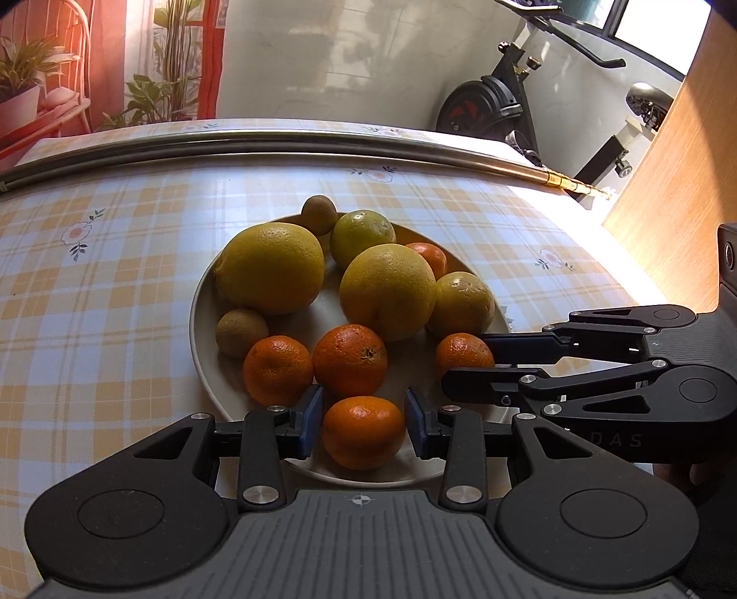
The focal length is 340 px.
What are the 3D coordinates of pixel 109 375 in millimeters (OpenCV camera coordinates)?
(-147, 37, 159)

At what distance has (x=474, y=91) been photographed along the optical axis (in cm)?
115.4

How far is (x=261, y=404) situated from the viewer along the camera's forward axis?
158mm

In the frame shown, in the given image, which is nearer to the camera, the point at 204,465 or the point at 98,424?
the point at 204,465

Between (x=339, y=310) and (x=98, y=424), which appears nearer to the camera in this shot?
(x=98, y=424)

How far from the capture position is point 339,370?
0.16m

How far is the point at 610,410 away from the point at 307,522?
0.11 m

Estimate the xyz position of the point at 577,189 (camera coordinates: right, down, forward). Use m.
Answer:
(0.419, -0.238, 0.545)

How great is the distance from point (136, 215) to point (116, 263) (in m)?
0.06

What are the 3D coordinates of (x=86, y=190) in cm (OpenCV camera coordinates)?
(-28.5, -12.6, 25.4)

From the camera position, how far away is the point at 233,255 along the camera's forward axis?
0.18 metres

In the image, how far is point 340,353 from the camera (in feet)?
0.53

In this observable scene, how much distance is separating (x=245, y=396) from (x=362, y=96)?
5.052ft

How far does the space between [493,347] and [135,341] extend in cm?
21.8

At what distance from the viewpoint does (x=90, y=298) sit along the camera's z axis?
0.18m

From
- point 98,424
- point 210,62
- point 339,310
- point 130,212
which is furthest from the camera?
point 210,62

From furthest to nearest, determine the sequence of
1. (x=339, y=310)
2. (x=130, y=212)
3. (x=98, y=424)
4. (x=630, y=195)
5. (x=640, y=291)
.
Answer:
(x=630, y=195) > (x=640, y=291) > (x=130, y=212) > (x=339, y=310) > (x=98, y=424)

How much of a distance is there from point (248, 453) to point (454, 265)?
0.707ft

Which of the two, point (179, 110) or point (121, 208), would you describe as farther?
point (179, 110)

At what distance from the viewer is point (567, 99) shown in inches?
40.45

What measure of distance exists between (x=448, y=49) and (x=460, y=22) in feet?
0.52

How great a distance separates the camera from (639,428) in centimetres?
8.4

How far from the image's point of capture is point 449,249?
0.31 meters
